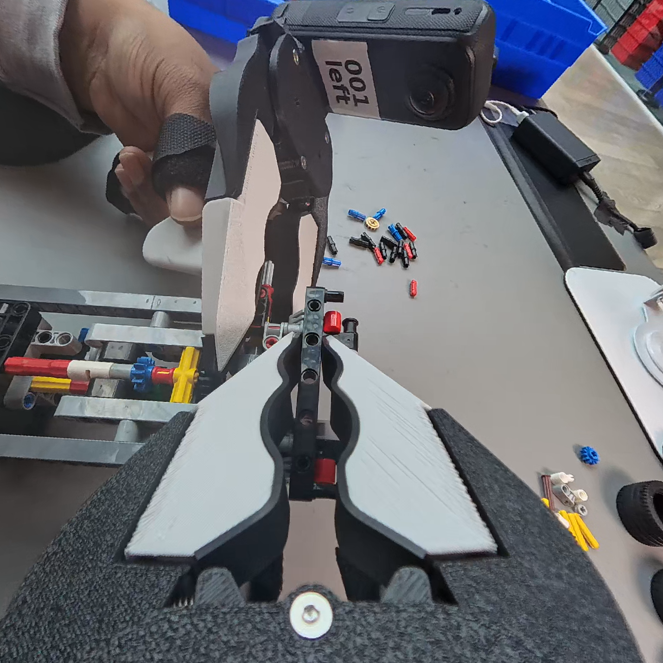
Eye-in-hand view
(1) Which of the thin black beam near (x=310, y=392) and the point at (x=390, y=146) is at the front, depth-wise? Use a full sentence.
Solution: The thin black beam near (x=310, y=392) and the point at (x=390, y=146) differ in depth, and the closer of them is the thin black beam near (x=310, y=392).
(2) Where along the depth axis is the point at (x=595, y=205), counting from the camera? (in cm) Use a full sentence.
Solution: Looking through the camera, the point at (x=595, y=205) is about 53.9 cm away.
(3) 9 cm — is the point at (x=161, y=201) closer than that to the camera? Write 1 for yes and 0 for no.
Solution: 0
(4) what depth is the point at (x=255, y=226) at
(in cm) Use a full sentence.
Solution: The point at (x=255, y=226) lies at roughly 15.3 cm from the camera.
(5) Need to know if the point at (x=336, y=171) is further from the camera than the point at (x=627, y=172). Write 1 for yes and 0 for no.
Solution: 0
